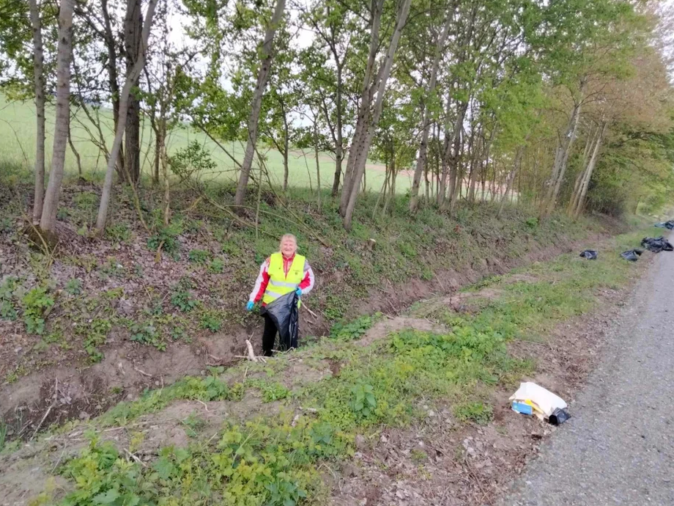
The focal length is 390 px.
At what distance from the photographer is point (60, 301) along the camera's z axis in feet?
16.9

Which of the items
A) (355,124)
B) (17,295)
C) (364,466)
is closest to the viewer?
(364,466)

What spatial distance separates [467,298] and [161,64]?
7097 millimetres

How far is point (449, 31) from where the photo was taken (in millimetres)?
12147

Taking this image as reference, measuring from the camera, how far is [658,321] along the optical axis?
24.5 feet

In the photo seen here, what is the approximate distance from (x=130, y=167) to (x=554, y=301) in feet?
29.0

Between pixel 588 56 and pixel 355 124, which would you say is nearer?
pixel 355 124

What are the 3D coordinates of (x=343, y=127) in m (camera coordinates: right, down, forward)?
(0.21, -3.74, 11.70)

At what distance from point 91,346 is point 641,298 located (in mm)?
11059

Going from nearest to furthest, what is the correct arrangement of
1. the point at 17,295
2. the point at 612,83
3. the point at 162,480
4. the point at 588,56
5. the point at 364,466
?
the point at 162,480
the point at 364,466
the point at 17,295
the point at 588,56
the point at 612,83

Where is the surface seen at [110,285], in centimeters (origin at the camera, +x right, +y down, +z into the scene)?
(-329, 47, 566)

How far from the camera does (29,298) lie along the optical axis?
488 centimetres

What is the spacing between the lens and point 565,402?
4314 millimetres

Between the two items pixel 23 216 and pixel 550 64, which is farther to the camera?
pixel 550 64

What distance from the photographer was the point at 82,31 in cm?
673

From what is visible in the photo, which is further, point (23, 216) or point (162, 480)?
point (23, 216)

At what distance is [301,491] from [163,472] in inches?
38.1

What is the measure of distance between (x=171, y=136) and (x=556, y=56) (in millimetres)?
11221

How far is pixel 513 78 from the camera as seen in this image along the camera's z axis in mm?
11567

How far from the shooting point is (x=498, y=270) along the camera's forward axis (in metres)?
13.3

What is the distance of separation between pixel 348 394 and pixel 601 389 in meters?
3.21

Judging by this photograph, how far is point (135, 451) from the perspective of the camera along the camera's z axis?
298cm

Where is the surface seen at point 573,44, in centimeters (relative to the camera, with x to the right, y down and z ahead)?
(758, -667, 1253)
